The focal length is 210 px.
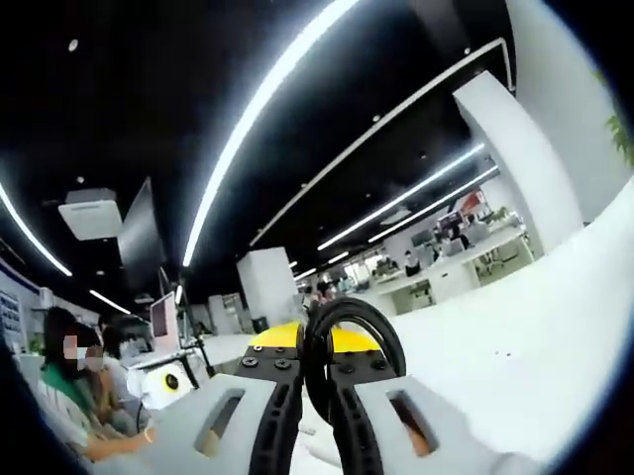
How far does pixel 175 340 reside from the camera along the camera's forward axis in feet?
2.010

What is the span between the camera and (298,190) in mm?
3447

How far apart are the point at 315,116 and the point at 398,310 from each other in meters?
2.751

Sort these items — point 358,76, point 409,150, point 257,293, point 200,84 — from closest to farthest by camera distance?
point 200,84 → point 358,76 → point 409,150 → point 257,293

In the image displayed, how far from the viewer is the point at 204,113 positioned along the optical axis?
1679 mm

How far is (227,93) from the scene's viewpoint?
5.156ft

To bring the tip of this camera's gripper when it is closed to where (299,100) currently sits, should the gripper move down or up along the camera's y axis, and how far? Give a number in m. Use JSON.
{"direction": "up", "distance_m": 1.543}

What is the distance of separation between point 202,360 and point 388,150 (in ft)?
12.130

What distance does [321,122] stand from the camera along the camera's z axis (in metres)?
2.291

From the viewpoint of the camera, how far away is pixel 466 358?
30.2 cm

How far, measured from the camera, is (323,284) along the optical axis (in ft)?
15.824

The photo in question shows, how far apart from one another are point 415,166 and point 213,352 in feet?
13.892

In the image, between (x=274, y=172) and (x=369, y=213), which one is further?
(x=369, y=213)

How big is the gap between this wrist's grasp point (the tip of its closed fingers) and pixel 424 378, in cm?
38.0

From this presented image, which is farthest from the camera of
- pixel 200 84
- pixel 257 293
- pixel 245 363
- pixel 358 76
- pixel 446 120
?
pixel 257 293

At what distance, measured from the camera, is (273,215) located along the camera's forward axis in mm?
3929

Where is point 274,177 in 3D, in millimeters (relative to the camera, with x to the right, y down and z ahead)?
(-611, -887, 3015)

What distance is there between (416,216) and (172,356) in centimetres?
503.7

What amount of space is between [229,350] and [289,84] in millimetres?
2781

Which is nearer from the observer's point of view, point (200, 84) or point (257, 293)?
point (200, 84)

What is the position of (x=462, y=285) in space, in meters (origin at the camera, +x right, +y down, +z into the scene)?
(1.597, 0.533, 1.837)

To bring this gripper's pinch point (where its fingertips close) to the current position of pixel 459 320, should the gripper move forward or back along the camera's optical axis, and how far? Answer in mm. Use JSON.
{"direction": "forward", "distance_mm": 404}

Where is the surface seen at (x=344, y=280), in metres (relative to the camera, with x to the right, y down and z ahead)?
(0.643, 0.988, 4.632)

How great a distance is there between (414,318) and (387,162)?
3.067 m

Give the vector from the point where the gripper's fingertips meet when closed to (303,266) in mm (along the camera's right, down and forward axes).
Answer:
(-319, 707, 5173)

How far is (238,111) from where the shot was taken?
1.814 meters

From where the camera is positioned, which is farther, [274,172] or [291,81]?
[274,172]
